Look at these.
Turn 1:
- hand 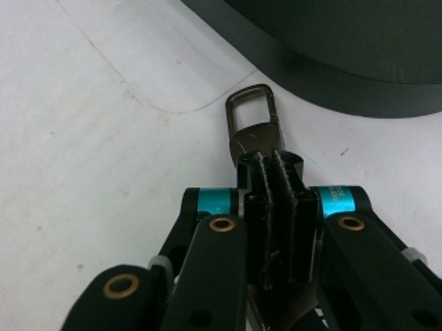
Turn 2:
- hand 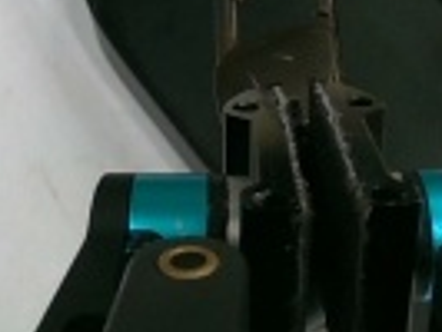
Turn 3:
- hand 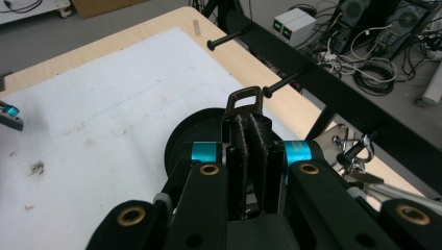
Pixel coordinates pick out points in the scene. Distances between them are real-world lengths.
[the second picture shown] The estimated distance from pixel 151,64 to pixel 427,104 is 11.3 centimeters.
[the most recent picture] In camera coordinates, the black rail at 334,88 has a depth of 15.7 centimeters.
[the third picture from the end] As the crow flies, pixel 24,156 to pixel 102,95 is 4.6 centimeters.
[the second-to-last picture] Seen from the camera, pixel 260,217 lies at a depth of 8.2 centimeters.
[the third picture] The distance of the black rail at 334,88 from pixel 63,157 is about 36.5 centimeters.
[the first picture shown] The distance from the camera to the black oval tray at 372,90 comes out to 10.4 centimeters.
